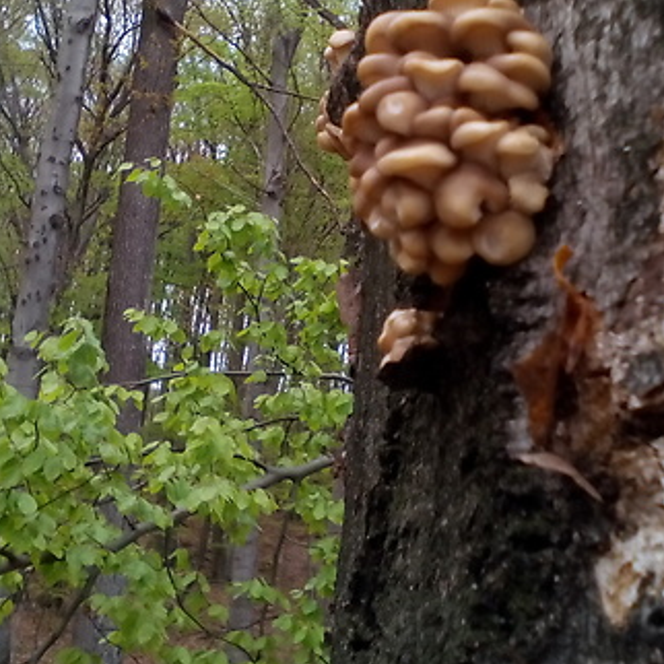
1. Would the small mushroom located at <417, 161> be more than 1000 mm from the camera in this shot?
No
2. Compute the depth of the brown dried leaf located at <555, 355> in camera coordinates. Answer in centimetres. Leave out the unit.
56.0
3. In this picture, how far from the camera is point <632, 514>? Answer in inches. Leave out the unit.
20.2
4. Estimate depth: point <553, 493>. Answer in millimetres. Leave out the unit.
551
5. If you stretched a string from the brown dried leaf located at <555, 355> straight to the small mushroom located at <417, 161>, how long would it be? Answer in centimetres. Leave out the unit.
10.7
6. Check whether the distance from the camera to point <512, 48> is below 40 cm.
No
